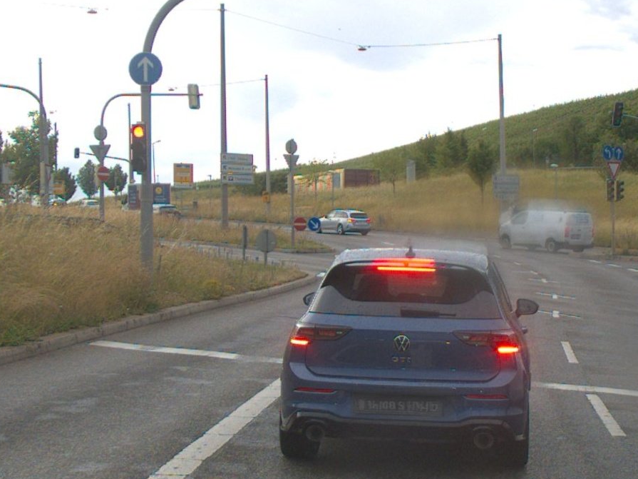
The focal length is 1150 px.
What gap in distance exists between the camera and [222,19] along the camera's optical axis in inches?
2438

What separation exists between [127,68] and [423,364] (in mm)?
14325

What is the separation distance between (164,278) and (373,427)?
1224cm

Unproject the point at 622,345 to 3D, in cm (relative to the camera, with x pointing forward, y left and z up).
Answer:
(1744, -468, -155)

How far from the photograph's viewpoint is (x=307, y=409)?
756 cm

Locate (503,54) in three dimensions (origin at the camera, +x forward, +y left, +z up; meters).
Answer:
(70.21, -11.36, 10.84)

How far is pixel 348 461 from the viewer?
7519mm

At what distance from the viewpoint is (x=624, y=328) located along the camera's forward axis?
20429mm

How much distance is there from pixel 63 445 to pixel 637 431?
15.2 feet

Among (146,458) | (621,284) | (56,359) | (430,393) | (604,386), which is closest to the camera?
(430,393)

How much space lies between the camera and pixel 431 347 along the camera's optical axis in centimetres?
747

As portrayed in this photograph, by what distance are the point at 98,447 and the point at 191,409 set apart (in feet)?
6.06

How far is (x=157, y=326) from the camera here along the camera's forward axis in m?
18.1

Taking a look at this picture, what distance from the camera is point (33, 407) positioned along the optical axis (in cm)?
1032

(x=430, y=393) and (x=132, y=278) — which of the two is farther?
(x=132, y=278)

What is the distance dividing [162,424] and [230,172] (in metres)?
52.6

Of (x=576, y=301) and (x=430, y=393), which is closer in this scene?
(x=430, y=393)

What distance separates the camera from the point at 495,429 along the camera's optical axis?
7.36m

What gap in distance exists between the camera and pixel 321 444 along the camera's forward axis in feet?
25.6

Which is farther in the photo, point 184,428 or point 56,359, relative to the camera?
point 56,359

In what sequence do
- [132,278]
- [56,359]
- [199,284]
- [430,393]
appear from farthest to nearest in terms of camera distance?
[199,284] → [132,278] → [56,359] → [430,393]

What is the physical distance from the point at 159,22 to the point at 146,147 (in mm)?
2169

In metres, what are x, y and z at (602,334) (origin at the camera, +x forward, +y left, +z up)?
(19.00, -4.75, -1.52)
